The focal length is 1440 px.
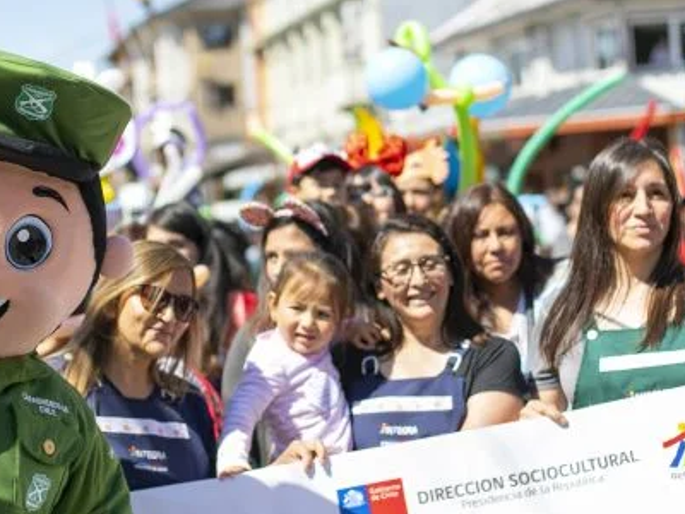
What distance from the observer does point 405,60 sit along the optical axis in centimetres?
884

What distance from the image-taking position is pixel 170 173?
10755 millimetres

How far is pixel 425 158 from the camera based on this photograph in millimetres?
7349

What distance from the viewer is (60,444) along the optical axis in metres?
3.00

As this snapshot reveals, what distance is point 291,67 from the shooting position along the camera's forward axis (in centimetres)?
5238

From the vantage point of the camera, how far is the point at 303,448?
12.9 ft

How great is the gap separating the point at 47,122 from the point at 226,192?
52.4m

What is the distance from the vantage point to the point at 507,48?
36298 mm

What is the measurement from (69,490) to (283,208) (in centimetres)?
275

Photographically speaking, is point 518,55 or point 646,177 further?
point 518,55

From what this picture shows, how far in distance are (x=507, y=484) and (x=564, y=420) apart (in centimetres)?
23

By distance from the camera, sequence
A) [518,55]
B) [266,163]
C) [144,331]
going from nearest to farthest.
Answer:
[144,331]
[518,55]
[266,163]

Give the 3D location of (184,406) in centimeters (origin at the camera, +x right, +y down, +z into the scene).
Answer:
(-46, 43, 414)

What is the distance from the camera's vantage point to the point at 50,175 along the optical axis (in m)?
2.98

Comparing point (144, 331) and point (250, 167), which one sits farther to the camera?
point (250, 167)

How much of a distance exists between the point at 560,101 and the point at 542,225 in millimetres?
18214

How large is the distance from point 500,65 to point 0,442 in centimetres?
692

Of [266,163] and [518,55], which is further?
[266,163]

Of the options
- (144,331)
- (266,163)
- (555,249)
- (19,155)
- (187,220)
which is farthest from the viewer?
(266,163)

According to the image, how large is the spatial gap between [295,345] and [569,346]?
0.82 m

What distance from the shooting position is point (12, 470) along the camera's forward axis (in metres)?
2.88

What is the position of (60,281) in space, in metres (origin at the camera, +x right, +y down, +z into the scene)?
(-0.59, 0.05, 3.01)

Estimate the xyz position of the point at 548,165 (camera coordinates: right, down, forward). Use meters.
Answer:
(4.80, -2.14, 33.67)
